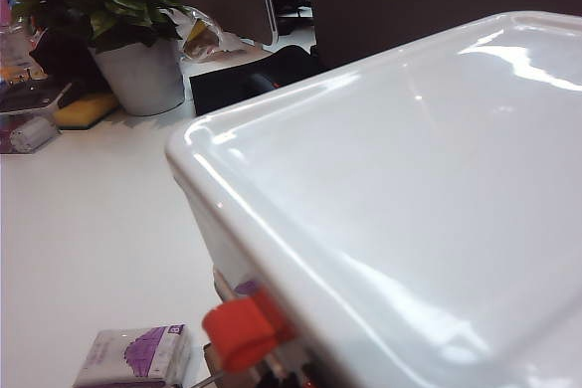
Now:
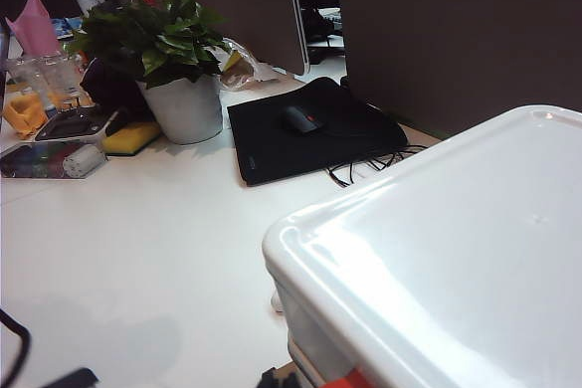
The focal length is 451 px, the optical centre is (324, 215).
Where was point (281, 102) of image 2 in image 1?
[246, 71]
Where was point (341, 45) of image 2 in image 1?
[311, 15]
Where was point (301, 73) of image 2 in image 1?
[270, 42]
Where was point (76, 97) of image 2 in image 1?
[27, 70]
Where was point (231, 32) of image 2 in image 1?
[195, 1]
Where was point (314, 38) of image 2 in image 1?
[285, 9]
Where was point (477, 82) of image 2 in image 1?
hidden
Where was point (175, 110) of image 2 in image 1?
[131, 79]
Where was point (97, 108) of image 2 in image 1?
[49, 80]
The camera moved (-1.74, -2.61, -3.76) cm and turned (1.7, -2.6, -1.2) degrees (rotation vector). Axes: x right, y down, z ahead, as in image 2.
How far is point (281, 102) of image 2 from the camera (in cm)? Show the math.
In image 1: (246, 71)
Lens distortion: small
Corrected for the turn = (246, 71) rotated by (-1.7, 2.6, 1.2) degrees = (270, 85)
Parallax in y = 85 - 102 = -17 px
Pixels from centre = 85 - 215 = -130 px
Depth = (focal length * move down - pixels from centre * move ahead) / parallax = (451 * (-2.61) - (-130) * (-3.76)) / (-17) = (-1177.11 - 488.8) / (-17) = -1665.91 / (-17) = 98.0 cm
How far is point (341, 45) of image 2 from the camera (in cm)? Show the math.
In image 1: (311, 15)
Lens distortion: small
Corrected for the turn = (311, 15) rotated by (-1.7, 2.6, 1.2) degrees = (336, 31)
Parallax in y = 31 - 45 = -14 px
Pixels from centre = 31 - 215 = -184 px
Depth = (focal length * move down - pixels from centre * move ahead) / parallax = (451 * (-2.61) - (-184) * (-3.76)) / (-14) = (-1177.11 - 691.84) / (-14) = -1868.95 / (-14) = 133.5 cm
